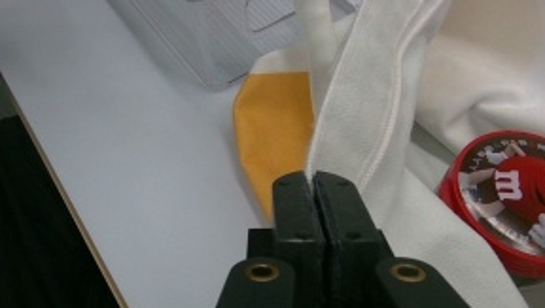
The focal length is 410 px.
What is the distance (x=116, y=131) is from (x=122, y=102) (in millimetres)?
26

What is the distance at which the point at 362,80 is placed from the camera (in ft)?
0.490

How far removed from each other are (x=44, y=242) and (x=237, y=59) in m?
0.210

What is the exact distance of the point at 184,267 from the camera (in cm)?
23.0

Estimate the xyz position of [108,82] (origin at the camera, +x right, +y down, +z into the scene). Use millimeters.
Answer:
(-122, -53, 310)

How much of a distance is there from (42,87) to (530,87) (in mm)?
327

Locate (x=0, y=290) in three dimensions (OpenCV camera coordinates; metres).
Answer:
(-0.198, 0.099, 0.292)

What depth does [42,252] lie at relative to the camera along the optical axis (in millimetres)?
316

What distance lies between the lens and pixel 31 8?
14.16 inches

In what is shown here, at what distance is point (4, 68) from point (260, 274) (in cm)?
33.3

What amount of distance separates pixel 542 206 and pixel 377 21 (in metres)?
0.100

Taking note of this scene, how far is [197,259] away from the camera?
23.2 cm

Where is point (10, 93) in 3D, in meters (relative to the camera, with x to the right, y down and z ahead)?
(-0.196, -0.045, 0.309)

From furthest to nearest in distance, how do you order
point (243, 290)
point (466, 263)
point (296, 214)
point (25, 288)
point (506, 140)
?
point (25, 288) > point (506, 140) > point (466, 263) > point (296, 214) > point (243, 290)

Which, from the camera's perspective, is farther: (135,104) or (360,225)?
(135,104)

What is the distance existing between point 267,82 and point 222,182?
0.231 feet

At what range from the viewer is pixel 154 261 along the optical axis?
0.762 ft

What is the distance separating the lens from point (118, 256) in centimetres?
23.5

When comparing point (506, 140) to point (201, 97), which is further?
point (201, 97)

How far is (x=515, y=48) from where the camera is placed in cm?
24.1

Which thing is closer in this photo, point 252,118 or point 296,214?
point 296,214

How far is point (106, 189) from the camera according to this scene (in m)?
0.259

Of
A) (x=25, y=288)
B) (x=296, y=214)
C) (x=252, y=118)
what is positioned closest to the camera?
(x=296, y=214)
